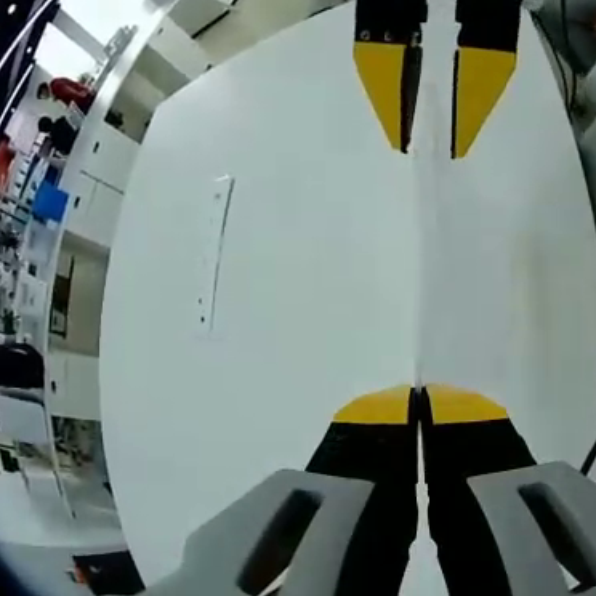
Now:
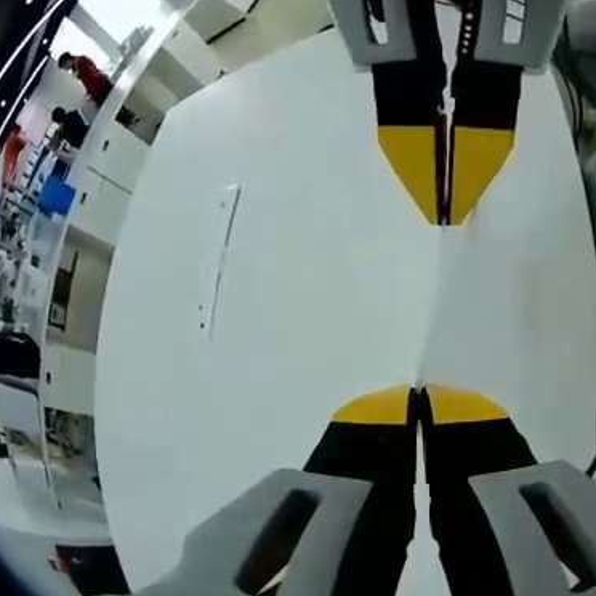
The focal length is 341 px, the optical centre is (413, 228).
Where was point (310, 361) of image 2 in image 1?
[311, 348]
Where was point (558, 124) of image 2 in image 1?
[550, 97]
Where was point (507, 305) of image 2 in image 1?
[507, 281]
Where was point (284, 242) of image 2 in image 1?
[279, 230]
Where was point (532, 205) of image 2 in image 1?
[528, 180]
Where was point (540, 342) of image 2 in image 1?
[542, 317]
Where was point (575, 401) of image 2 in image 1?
[580, 376]
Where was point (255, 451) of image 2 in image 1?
[262, 442]
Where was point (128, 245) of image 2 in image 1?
[124, 246]
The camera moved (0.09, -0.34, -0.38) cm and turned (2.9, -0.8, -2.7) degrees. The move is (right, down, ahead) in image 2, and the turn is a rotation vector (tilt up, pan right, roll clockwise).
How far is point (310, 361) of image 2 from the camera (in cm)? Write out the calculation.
Same point in image 1: (311, 348)
Lens distortion: too large to triangulate
Depth ~ 40.4 cm
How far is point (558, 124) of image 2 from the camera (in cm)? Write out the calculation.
Same point in image 1: (550, 97)
Lens distortion: too large to triangulate
Depth ~ 42.0 cm
